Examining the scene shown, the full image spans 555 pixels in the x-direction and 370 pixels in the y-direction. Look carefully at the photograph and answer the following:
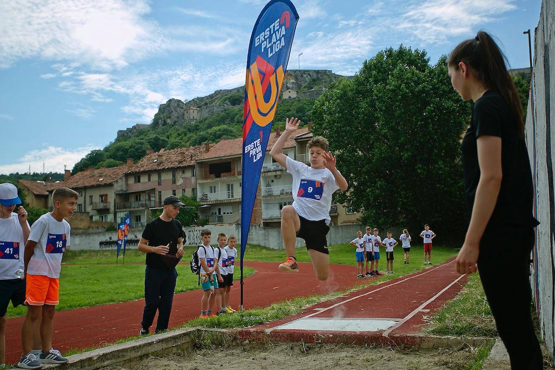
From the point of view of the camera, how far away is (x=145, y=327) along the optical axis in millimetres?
7152

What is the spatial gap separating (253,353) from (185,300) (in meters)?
8.73

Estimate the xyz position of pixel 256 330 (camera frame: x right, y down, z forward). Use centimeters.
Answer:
(-29, 201, 637)

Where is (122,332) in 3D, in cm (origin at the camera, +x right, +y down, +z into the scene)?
(-308, 293, 913)

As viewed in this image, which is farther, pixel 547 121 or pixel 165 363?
pixel 165 363

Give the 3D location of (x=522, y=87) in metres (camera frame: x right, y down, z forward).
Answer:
(18.54, -7.36, 34.78)

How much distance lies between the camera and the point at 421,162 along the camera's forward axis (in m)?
34.4

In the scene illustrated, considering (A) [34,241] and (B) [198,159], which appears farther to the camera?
(B) [198,159]

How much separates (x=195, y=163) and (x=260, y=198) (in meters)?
11.4

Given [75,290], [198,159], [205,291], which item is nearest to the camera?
[205,291]

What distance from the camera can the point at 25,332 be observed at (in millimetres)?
5160

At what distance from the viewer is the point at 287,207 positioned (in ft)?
19.5

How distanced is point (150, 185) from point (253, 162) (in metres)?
62.8

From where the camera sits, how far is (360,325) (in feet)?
21.4

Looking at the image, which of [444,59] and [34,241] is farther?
[444,59]

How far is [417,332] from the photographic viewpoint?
567cm

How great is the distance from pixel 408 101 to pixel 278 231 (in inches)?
689

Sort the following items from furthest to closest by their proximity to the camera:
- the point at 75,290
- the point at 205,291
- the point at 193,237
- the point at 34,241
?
the point at 193,237 > the point at 75,290 > the point at 205,291 > the point at 34,241

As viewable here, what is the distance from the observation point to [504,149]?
2480mm

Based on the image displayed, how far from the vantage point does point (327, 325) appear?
21.7ft

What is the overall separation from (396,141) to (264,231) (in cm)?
1652

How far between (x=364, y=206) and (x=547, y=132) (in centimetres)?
3233

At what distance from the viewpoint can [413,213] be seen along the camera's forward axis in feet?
113
